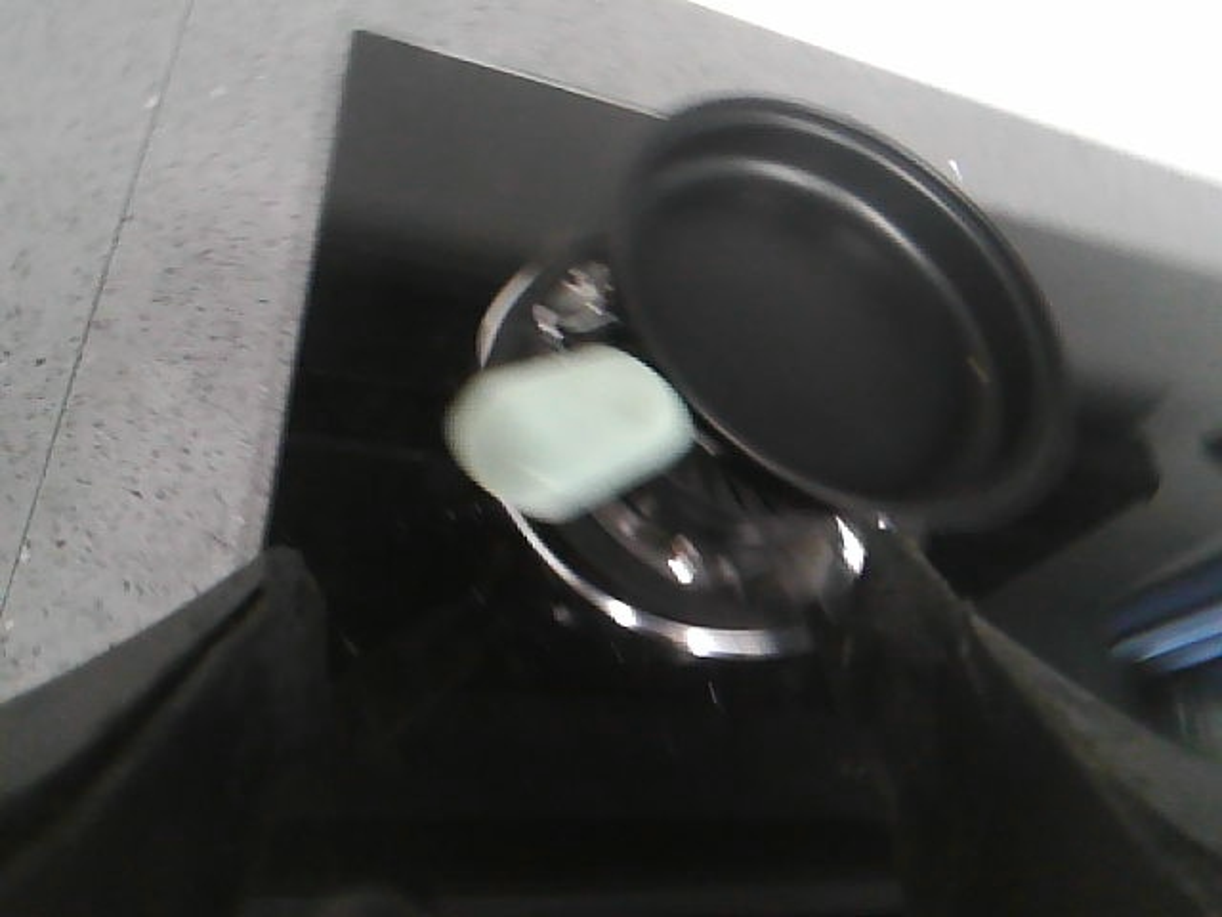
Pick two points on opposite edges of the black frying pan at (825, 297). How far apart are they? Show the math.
Physical span ≈ 15.6 cm
Edges: (632, 177), (1060, 455)
Apparent span = √((1060 − 632)² + (455 − 177)²) = 510 px
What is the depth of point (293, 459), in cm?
29.1
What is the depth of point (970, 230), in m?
0.335
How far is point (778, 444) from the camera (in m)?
0.276
